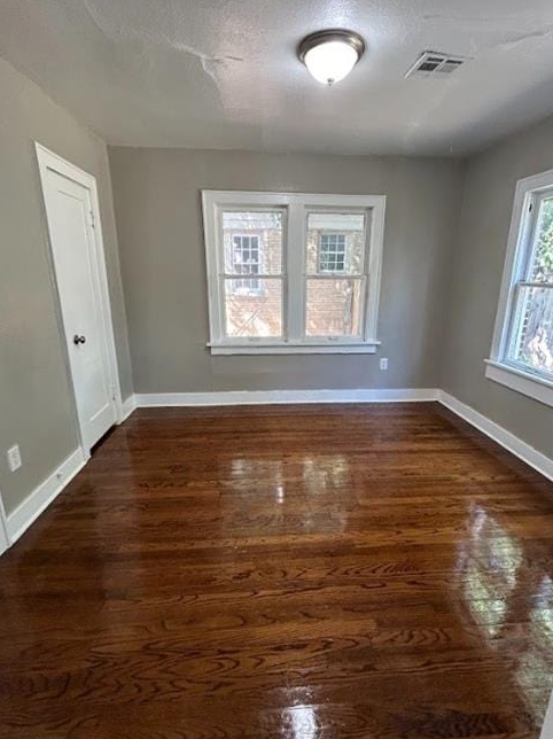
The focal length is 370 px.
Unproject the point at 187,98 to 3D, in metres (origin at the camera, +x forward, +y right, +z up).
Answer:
(2.40, -0.56, 1.71)

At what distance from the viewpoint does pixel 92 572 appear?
1.81 meters

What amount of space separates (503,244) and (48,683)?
3.84 meters

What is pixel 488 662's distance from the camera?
1348mm

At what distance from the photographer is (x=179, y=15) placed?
165 centimetres

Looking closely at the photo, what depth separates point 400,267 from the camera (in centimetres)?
380

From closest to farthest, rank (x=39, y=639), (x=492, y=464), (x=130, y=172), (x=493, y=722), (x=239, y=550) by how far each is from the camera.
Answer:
(x=493, y=722) → (x=39, y=639) → (x=239, y=550) → (x=492, y=464) → (x=130, y=172)

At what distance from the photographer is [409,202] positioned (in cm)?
365

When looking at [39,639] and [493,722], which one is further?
[39,639]

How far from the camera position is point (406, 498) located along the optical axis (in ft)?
7.70

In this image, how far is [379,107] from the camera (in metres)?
2.50

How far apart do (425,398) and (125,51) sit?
3.82 m

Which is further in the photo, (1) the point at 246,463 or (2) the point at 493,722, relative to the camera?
(1) the point at 246,463

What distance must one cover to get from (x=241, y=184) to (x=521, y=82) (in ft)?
7.28

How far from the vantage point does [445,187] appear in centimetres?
364

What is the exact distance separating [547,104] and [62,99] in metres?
3.13

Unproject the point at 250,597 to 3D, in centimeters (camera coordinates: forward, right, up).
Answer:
(164, -11, -101)

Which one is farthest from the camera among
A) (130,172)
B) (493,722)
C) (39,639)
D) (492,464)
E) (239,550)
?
(130,172)

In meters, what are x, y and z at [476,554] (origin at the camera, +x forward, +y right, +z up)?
(1.87, 1.02, -0.95)

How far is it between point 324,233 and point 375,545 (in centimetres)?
288

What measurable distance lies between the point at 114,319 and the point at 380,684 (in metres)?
3.26

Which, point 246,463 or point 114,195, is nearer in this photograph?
point 246,463

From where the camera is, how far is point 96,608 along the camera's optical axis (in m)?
1.60
